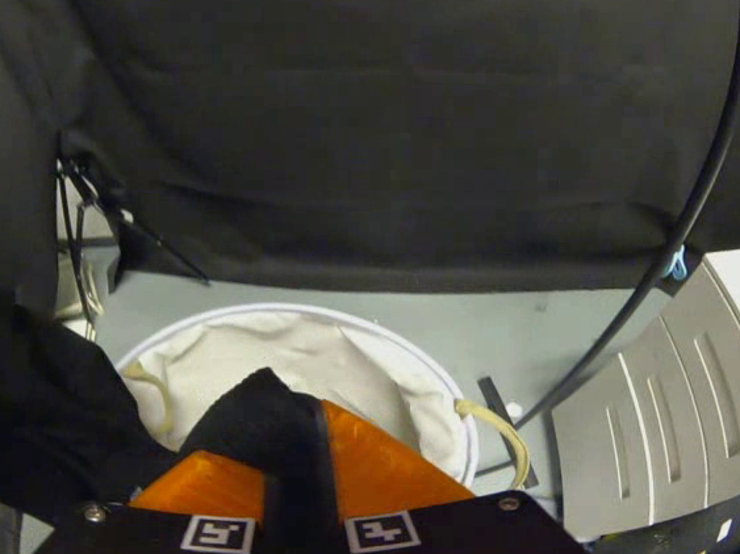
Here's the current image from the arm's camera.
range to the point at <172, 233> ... 952 millimetres
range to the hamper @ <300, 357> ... 558 millimetres
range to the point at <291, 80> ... 696 millimetres
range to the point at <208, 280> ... 1053 millimetres
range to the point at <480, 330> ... 1054 millimetres
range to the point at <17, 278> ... 785 millimetres
